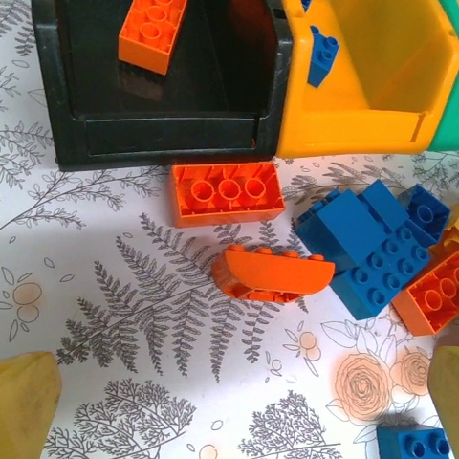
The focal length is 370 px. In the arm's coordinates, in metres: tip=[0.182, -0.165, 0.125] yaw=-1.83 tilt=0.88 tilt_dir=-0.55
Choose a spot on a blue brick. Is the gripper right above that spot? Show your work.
Blue brick: pixel (365, 287)
Going straight down, the gripper lands at: (172, 372)
Offset right in the image: about 0.110 m
Offset up in the image: about 0.047 m
Image right, in the arm's axes = (cos(yaw), sin(yaw)) = (cos(-1.83), sin(-1.83)) = (-0.256, -0.967)
Image up, in the arm's axes = (-sin(yaw), cos(yaw)) = (0.967, -0.256)
Move = offset right * image right + offset up * image up = 0.110 * (-0.256, -0.967) + 0.047 * (0.967, -0.256) = (0.017, -0.118) m
Target = tip + move = (0.182, -0.165) + (0.017, -0.118) = (0.199, -0.283) m
Distance to move = sqrt(0.017^2 + (-0.118)^2) = 0.119 m
Lined up (within 0.02 m)? 0.119 >= 0.02, so no
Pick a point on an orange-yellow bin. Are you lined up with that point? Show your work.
Orange-yellow bin: pixel (381, 99)
Going straight down, the gripper lands at: (172, 372)
Offset right in the image: about 0.147 m
Offset up in the image: about 0.196 m
Image right, in the arm's axes = (cos(yaw), sin(yaw)) = (cos(-1.83), sin(-1.83)) = (-0.256, -0.967)
Image up, in the arm's axes = (-sin(yaw), cos(yaw)) = (0.967, -0.256)
Move = offset right * image right + offset up * image up = 0.147 * (-0.256, -0.967) + 0.196 * (0.967, -0.256) = (0.152, -0.192) m
Target = tip + move = (0.182, -0.165) + (0.152, -0.192) = (0.334, -0.357) m
Distance to move = sqrt(0.152^2 + (-0.192)^2) = 0.245 m
Lined up (within 0.02 m)? 0.245 >= 0.02, so no
